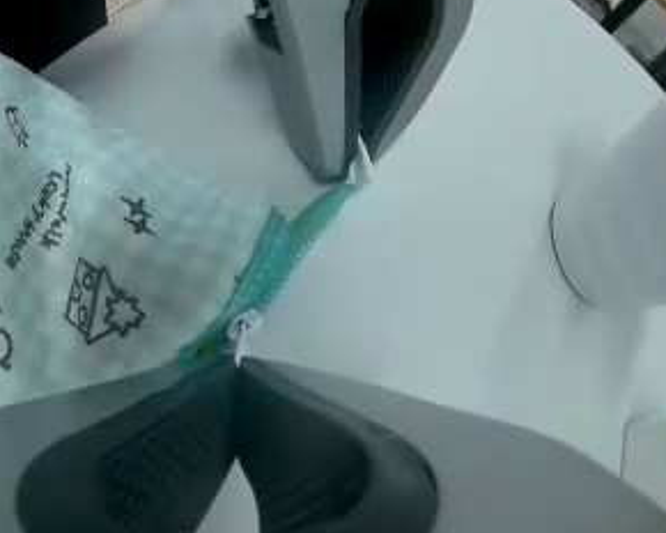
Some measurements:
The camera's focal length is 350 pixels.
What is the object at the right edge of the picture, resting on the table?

A white, rounded, cylindrical object

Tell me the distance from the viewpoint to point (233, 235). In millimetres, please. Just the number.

115

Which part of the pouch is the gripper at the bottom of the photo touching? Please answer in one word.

Zipper

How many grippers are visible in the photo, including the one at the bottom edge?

There are two grippers visible.

